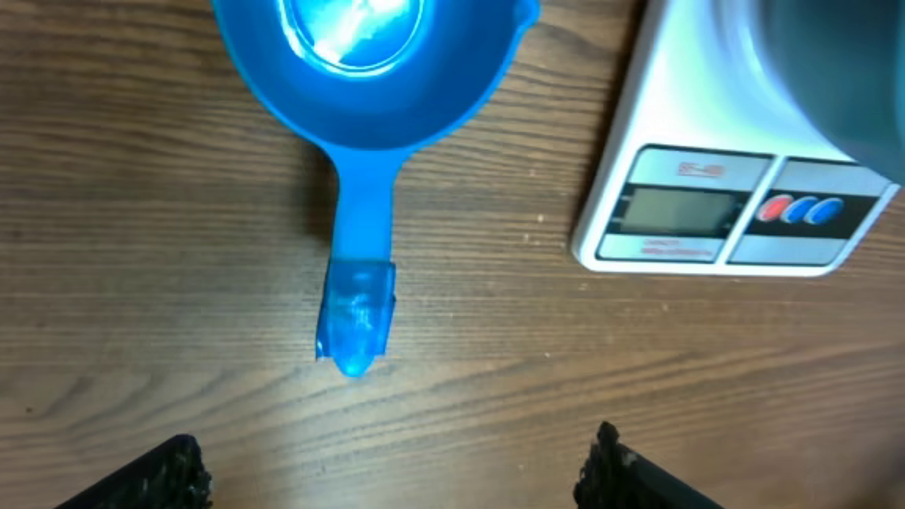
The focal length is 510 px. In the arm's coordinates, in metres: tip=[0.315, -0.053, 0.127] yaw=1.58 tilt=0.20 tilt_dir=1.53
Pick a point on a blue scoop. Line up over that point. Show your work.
Blue scoop: at (373, 71)
Spot straight below the gripper: (349, 268)
Gap right in the picture ≈ 0.015 m
Gap up in the picture ≈ 0.059 m
Picture right, in the arm's axes = (cos(yaw), sin(yaw)) = (cos(1.58), sin(1.58)) = (-0.009, 1.000)
Picture up, in the arm's axes = (-sin(yaw), cos(yaw)) = (-1.000, -0.009)
Move = gap right × picture right + gap up × picture up = 0.015 × (-0.009, 1.000) + 0.059 × (-1.000, -0.009) = (-0.059, 0.014) m
Target = tip + move = (0.315, -0.053) + (-0.059, 0.014) = (0.256, -0.039) m
Length of the move = √((-0.059)² + 0.014²) = 0.061 m
Lined up before moving (within 0.02 m)? 0.061 ≥ 0.02, so no
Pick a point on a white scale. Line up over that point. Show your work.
White scale: at (732, 197)
Spot straight below the gripper: (349, 268)
Gap right in the picture ≈ 0.175 m
Gap up in the picture ≈ 0.008 m
Picture right, in the arm's axes = (cos(yaw), sin(yaw)) = (cos(1.58), sin(1.58)) = (-0.009, 1.000)
Picture up, in the arm's axes = (-sin(yaw), cos(yaw)) = (-1.000, -0.009)
Move = gap right × picture right + gap up × picture up = 0.175 × (-0.009, 1.000) + 0.008 × (-1.000, -0.009) = (-0.010, 0.175) m
Target = tip + move = (0.315, -0.053) + (-0.010, 0.175) = (0.305, 0.122) m
Length of the move = √((-0.010)² + 0.175²) = 0.175 m
Lined up before moving (within 0.02 m)? 0.175 ≥ 0.02, so no
